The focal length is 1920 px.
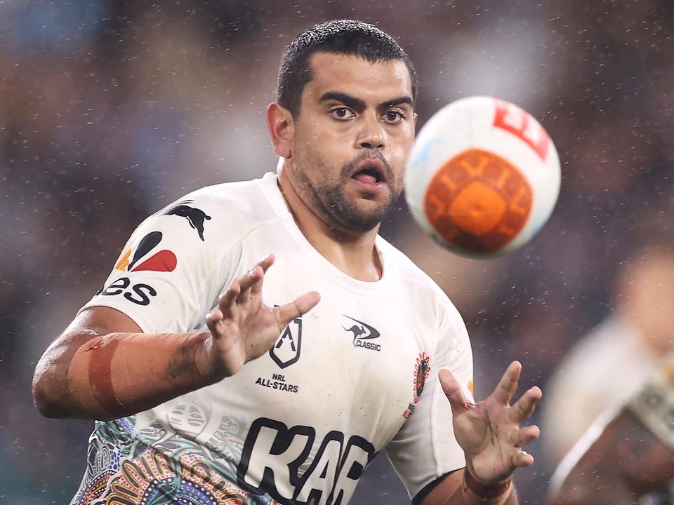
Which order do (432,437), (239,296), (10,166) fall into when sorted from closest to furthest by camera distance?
(239,296) → (432,437) → (10,166)

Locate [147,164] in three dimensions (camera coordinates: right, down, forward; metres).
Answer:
(-1.31, -0.61, 13.33)

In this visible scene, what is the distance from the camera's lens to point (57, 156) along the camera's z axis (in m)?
13.0

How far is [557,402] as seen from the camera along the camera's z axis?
12.4 m

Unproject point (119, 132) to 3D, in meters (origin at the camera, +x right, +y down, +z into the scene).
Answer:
(-1.52, -0.84, 13.38)

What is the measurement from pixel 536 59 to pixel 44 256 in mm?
4062

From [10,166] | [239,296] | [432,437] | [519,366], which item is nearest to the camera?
[239,296]

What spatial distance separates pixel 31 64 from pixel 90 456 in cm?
782

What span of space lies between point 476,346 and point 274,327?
8.52 metres

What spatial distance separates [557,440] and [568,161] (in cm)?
246

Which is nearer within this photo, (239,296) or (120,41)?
(239,296)

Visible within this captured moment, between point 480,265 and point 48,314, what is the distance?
3.00 metres

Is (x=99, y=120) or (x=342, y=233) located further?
(x=99, y=120)

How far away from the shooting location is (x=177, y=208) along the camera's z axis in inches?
230

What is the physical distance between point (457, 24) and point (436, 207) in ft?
30.5

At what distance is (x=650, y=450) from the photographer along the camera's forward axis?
7165mm

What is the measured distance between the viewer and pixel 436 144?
5416mm

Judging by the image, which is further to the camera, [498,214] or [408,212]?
[408,212]

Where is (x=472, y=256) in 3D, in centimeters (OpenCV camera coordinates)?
(38, 1, 539)

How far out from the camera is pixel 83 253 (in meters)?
12.9

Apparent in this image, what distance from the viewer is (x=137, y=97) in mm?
13647

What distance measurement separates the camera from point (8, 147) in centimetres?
1306

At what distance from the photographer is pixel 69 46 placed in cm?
1359
